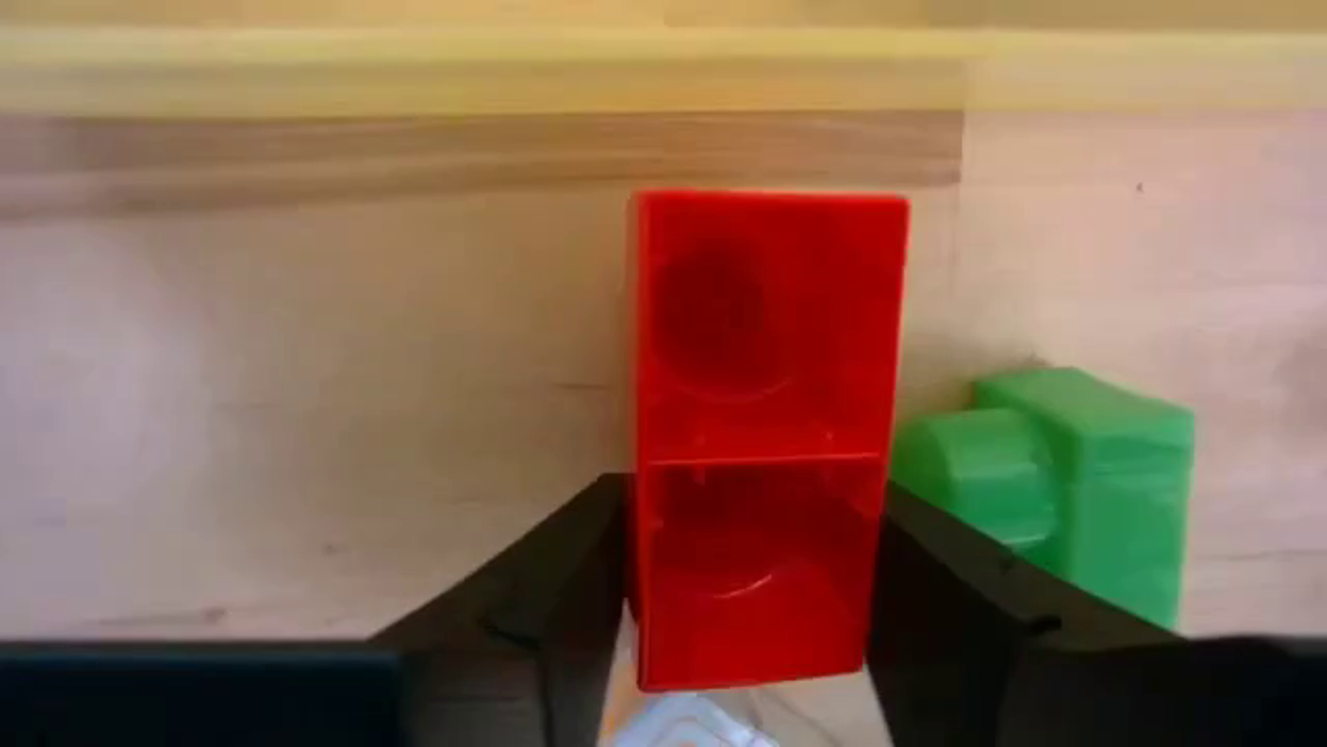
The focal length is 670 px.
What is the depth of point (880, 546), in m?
0.084
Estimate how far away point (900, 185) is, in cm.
11.4
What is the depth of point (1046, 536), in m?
0.104
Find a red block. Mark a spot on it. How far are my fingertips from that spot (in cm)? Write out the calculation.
Where the fingertips would meet: at (731, 497), depth ~ 11.0 cm
Red block: at (768, 268), depth ~ 7.9 cm
Forward = object depth - fingertip depth = 7.9 - 11.0 = -3.1 cm
Right of the fingertips ~ 0.2 cm
Down from the fingertips ~ -3.2 cm
Straight-line distance = sqrt(forward**2 + right**2 + down**2) = sqrt((-3.1)**2 + 0.2**2 + (-3.2)**2) = 4.5 cm
